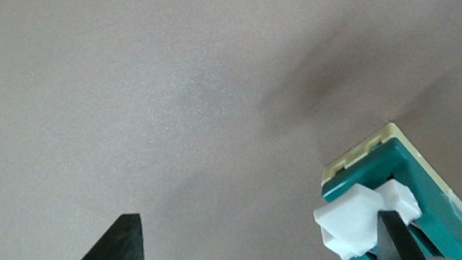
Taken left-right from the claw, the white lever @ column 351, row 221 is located 3.6 centimetres to the right.
